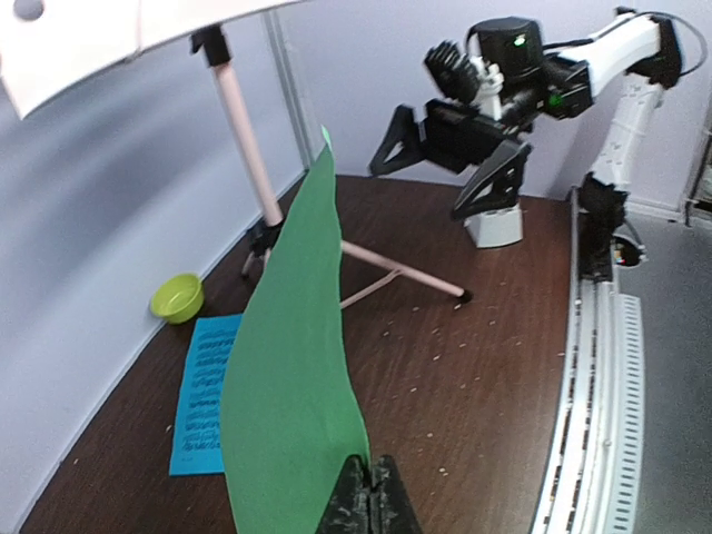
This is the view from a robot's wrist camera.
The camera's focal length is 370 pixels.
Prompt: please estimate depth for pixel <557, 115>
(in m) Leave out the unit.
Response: 0.350

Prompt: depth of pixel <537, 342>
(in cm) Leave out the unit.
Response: 51.9

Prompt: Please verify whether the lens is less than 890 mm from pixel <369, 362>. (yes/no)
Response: Yes.

